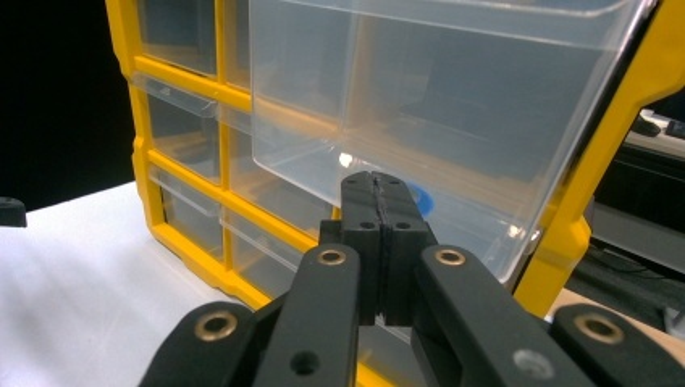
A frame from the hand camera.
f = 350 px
Q: Tell me which of the spot at pixel (52, 60) and the spot at pixel (293, 299) is more distant from the lens.
A: the spot at pixel (52, 60)
Q: For the log: distance between the spot at pixel (202, 31) and the spot at pixel (52, 60) in centimetres?
A: 97.4 centimetres
Q: What's the depth of the spot at pixel (244, 174) in this frame in centimetres?
A: 29.2 centimetres
